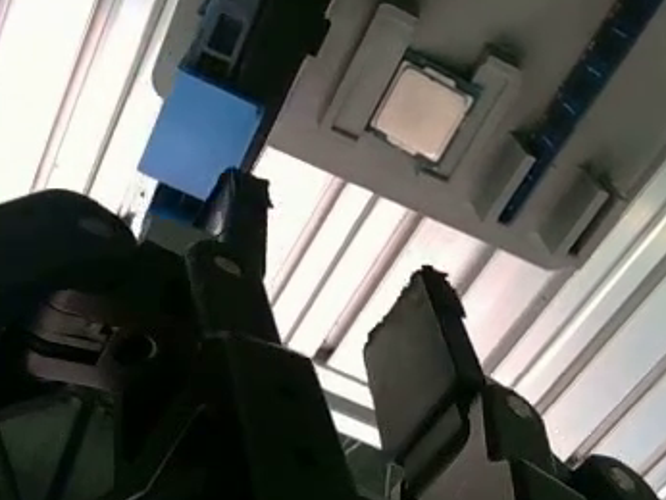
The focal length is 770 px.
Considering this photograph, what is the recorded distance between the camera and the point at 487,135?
0.326 m

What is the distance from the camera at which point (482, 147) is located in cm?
32.8

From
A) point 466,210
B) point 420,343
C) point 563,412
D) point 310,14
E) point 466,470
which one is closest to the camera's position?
point 466,470

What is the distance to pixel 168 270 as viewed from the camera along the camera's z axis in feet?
0.367

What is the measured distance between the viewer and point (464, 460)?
11.1 centimetres

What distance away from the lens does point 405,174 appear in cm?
34.2

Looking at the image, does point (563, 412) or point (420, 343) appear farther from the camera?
point (563, 412)

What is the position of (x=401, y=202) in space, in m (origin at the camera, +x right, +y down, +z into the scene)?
(0.030, -0.021, 0.350)

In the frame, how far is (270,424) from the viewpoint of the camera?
0.268 ft

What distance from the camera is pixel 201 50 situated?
6.62 inches

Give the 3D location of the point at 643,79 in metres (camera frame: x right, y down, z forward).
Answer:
(0.127, -0.069, 0.327)

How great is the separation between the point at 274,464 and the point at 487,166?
0.278 meters

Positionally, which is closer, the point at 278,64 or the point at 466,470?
the point at 466,470

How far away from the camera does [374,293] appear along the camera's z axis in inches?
14.98

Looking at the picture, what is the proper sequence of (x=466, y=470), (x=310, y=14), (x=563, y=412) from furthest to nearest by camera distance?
(x=563, y=412) > (x=310, y=14) > (x=466, y=470)

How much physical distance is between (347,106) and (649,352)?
210mm

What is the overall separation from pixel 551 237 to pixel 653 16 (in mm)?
98

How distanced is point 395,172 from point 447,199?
0.089ft

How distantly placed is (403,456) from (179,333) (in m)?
0.046

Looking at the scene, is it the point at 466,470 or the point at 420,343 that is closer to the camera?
the point at 466,470

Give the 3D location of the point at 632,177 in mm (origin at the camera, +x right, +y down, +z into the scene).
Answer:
(132, -31, 350)

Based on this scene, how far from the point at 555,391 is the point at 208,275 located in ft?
1.113

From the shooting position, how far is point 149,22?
316mm
